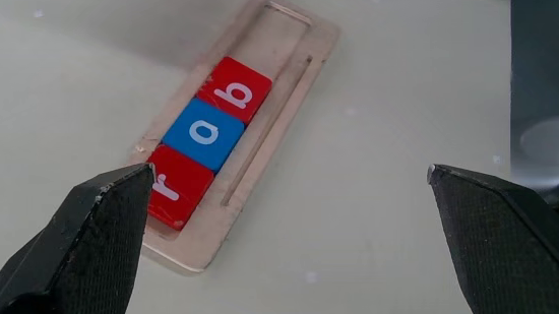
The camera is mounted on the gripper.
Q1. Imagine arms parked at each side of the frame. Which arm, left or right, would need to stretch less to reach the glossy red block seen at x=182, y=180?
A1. Left

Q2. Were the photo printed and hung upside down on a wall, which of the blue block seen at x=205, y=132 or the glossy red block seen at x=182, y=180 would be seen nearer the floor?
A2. The blue block

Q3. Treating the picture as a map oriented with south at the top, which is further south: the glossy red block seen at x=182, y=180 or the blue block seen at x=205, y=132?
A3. The blue block

